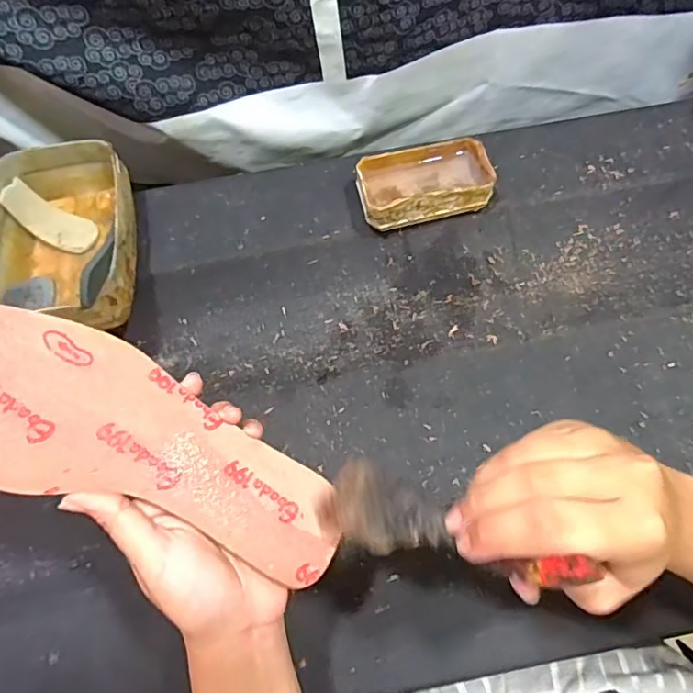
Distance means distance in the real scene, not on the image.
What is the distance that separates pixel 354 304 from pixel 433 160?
0.545ft

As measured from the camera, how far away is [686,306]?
472 millimetres

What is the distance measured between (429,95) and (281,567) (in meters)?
0.641

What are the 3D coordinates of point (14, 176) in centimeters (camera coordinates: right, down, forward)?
(-31.4, -16.4, 50.8)

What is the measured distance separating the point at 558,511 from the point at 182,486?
18.9 cm

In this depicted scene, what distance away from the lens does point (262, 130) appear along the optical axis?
69.7 cm

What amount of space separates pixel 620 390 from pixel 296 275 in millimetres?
309

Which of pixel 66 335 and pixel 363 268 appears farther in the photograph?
pixel 363 268

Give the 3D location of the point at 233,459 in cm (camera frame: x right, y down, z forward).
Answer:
(-6.2, 6.0, 31.1)

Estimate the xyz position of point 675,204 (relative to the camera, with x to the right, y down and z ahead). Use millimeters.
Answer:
(340, -149, 529)

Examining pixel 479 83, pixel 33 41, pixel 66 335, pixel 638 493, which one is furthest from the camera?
pixel 479 83

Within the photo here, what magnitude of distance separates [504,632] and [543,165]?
0.420 meters

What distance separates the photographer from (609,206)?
1.717 feet

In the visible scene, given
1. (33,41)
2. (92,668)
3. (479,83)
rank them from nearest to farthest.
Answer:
(92,668), (33,41), (479,83)

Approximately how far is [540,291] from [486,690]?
1.069ft

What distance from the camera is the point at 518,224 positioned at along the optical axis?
0.519 metres

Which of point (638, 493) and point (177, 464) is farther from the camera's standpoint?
point (177, 464)

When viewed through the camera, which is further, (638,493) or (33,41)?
(33,41)

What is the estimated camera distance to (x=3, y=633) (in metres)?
0.428

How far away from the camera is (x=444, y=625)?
40.5cm

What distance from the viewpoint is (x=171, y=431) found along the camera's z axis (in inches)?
11.88

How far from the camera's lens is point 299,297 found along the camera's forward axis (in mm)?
531

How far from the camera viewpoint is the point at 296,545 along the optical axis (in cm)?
31.2
